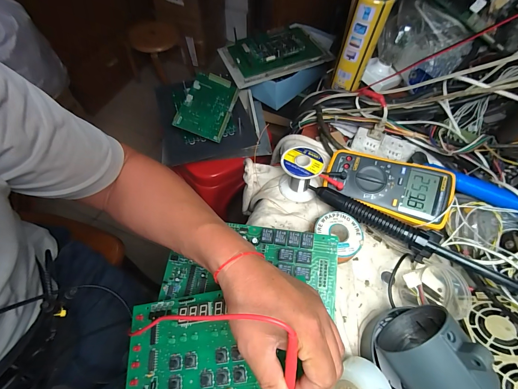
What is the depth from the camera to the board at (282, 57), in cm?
80.5
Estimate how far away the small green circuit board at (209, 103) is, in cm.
68.2
